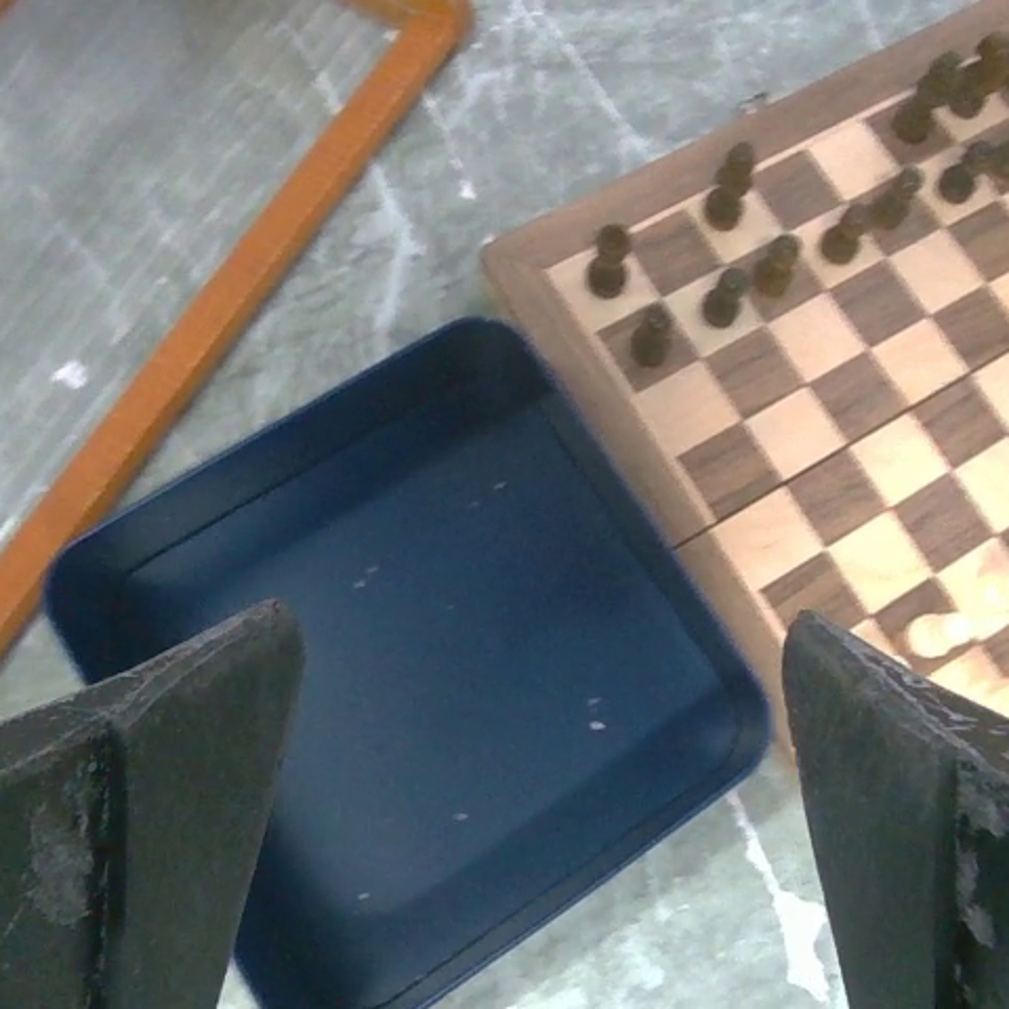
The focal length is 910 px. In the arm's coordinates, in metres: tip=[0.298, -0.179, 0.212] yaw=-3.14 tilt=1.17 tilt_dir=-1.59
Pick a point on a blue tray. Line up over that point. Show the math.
Blue tray: pixel (530, 715)
Where the gripper would land: (525, 703)
Error right in the picture ≈ 0.002 m
Error up in the picture ≈ -0.004 m
Picture right, in the arm's axes = (cos(yaw), sin(yaw)) = (cos(-3.14), sin(-3.14)) = (-1.000, -0.002)
Picture up, in the arm's axes = (-sin(yaw), cos(yaw)) = (0.002, -1.000)
Move = error right × picture right + error up × picture up = 0.002 × (-1.000, -0.002) + (-0.004) × (0.002, -1.000) = (-0.002, 0.004) m
Goal = tip + move = (0.298, -0.179) + (-0.002, 0.004) = (0.296, -0.175) m
Length of the move = √((-0.002)² + 0.004²) = 0.004 m
Lined up to begin with (within 0.02 m)? 0.004 < 0.02, so yes
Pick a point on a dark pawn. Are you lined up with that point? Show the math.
Dark pawn: pixel (606, 274)
Where the gripper would land: (525, 703)
Error right in the picture ≈ 0.026 m
Error up in the picture ≈ 0.161 m
Picture right, in the arm's axes = (cos(yaw), sin(yaw)) = (cos(-3.14), sin(-3.14)) = (-1.000, -0.002)
Picture up, in the arm's axes = (-sin(yaw), cos(yaw)) = (0.002, -1.000)
Move = error right × picture right + error up × picture up = 0.026 × (-1.000, -0.002) + 0.161 × (0.002, -1.000) = (-0.026, -0.161) m
Goal = tip + move = (0.298, -0.179) + (-0.026, -0.161) = (0.272, -0.340) m
Length of the move = √((-0.026)² + (-0.161)²) = 0.163 m
Lined up (within 0.02 m)? 0.163 ≥ 0.02, so no
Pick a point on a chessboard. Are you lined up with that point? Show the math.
Chessboard: pixel (989, 431)
Where the gripper would land: (525, 703)
Error right in the picture ≈ 0.179 m
Error up in the picture ≈ 0.107 m
Picture right, in the arm's axes = (cos(yaw), sin(yaw)) = (cos(-3.14), sin(-3.14)) = (-1.000, -0.002)
Picture up, in the arm's axes = (-sin(yaw), cos(yaw)) = (0.002, -1.000)
Move = error right × picture right + error up × picture up = 0.179 × (-1.000, -0.002) + 0.107 × (0.002, -1.000) = (-0.179, -0.107) m
Goal = tip + move = (0.298, -0.179) + (-0.179, -0.107) = (0.119, -0.286) m
Length of the move = √((-0.179)² + (-0.107)²) = 0.209 m
Lined up (within 0.02 m)? 0.209 ≥ 0.02, so no
